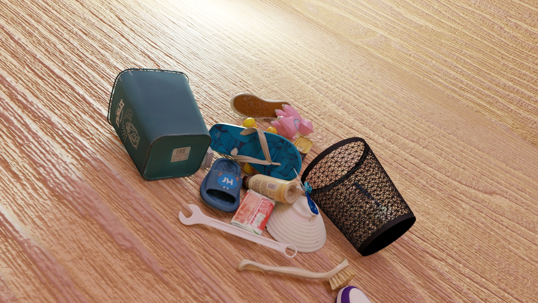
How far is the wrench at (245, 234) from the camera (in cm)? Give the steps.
Opposite edges: (179, 211), (295, 248)
Physical size across the line of sight ≈ 27.0 cm
Size in the image = √((295 - 179)² + (248 - 211)²) = 122 px
Focal length ≈ 390 px
Depth = focal length · physical size / size in the image = 390 · 27.0 / 122 = 86.3 cm
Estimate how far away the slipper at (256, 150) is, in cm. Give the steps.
Opposite edges: (210, 135), (301, 162)
Physical size across the line of sight ≈ 25.5 cm
Size in the image = √((301 - 210)² + (162 - 135)²) = 95 px
Depth = focal length · physical size / size in the image = 390 · 25.5 / 95 = 104.7 cm
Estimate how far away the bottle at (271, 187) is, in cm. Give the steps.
Opposite edges: (242, 183), (299, 194)
Physical size across the line of sight ≈ 14.6 cm
Size in the image = √((299 - 242)² + (194 - 183)²) = 58 px
Depth = focal length · physical size / size in the image = 390 · 14.6 / 58 = 98.2 cm
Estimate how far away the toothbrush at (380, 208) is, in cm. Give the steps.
Opposite edges: (353, 183), (392, 213)
Physical size across the line of sight ≈ 15.3 cm
Size in the image = √((392 - 353)² + (213 - 183)²) = 49 px
Depth = focal length · physical size / size in the image = 390 · 15.3 / 49 = 121.8 cm
